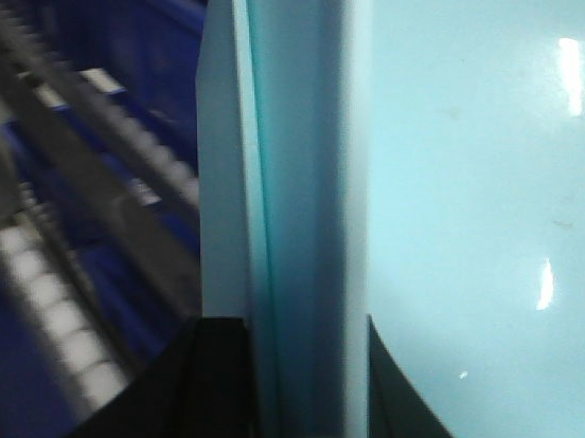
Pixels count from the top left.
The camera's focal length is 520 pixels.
- depth of the pale blue bin at (472, 232)
[centimeters] Roughly is fine.
- The camera is 18cm from the pale blue bin at (472, 232).
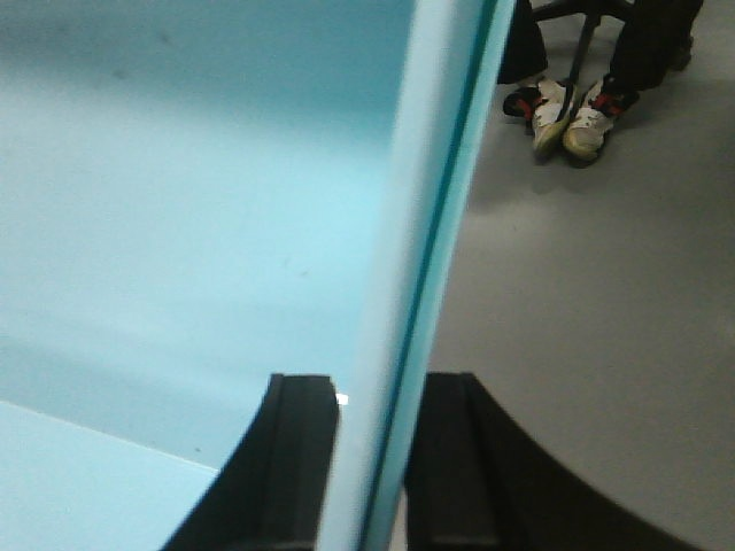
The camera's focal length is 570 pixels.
- depth of the pale blue bin at (196, 195)
[centimeters] Roughly is fine.
- The camera is 21cm from the pale blue bin at (196, 195).
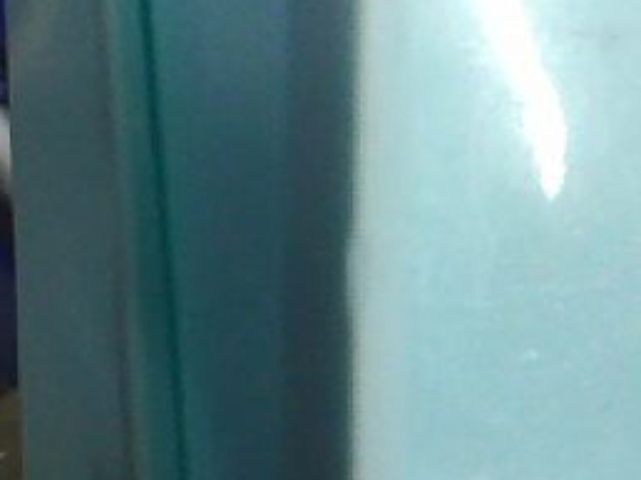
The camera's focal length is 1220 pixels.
- depth of the bin at (229, 73)
[centimeters] Roughly is fine.
- The camera is 9cm from the bin at (229, 73).
